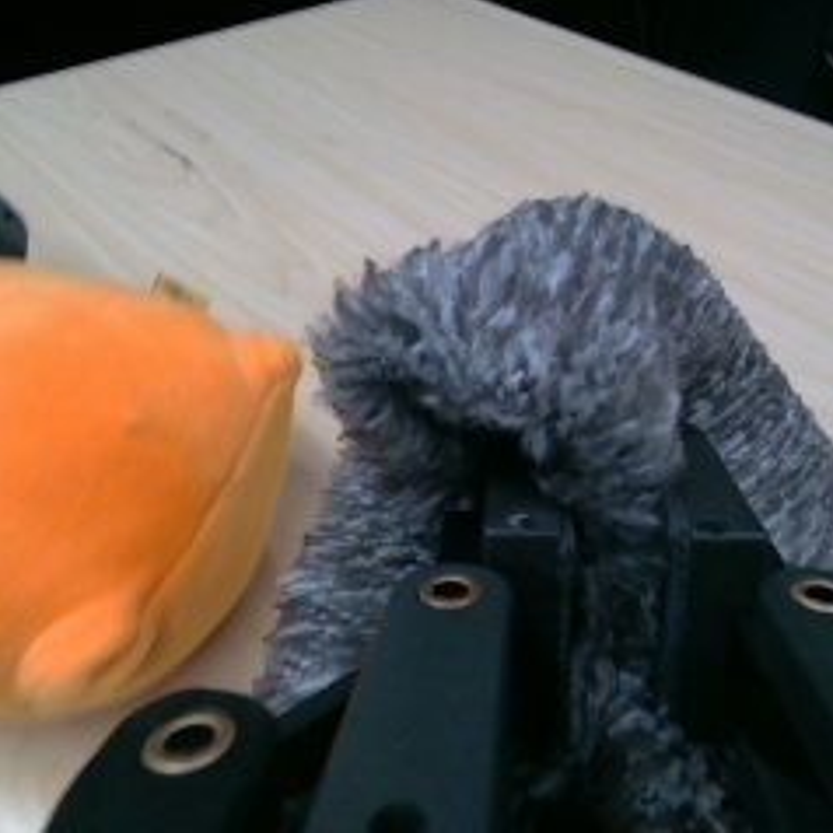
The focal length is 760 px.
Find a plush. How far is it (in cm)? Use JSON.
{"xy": [33, 421], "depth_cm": 17.2}
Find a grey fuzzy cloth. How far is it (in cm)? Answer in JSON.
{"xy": [554, 334], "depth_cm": 8.2}
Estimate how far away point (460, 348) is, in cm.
8.1
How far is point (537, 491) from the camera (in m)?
0.081
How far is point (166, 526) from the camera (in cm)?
18.5
